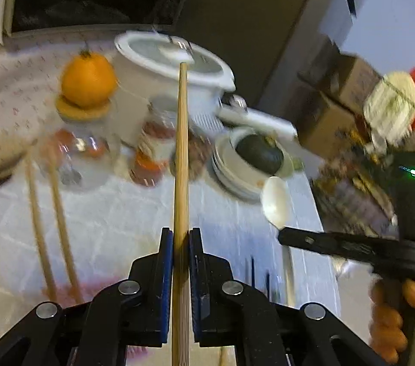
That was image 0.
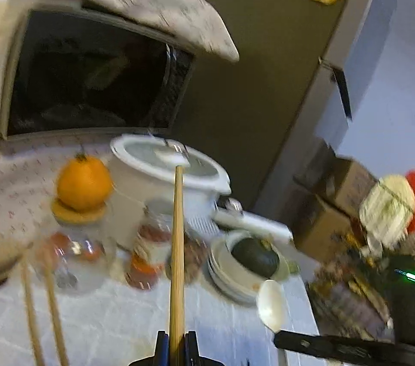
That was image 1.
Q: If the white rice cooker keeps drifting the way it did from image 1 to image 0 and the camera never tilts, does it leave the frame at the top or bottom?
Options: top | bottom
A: top
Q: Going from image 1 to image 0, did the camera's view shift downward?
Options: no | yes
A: yes
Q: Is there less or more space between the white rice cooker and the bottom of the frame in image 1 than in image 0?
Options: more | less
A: less
